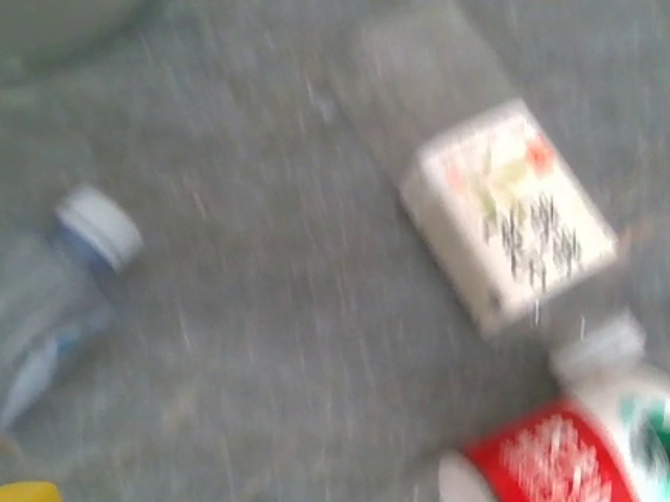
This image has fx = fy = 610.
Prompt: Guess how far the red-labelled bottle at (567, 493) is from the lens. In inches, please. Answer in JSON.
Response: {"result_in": 8.1}

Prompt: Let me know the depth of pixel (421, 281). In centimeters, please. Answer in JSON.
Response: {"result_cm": 29.7}

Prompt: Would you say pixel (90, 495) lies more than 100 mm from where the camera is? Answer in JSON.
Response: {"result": true}

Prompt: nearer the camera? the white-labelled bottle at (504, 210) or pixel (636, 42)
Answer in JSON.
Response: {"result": "white-labelled bottle at (504, 210)"}

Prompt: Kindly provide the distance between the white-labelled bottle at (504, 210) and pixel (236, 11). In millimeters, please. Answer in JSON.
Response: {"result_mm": 192}

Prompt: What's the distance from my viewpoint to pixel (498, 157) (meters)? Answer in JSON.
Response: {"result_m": 0.270}

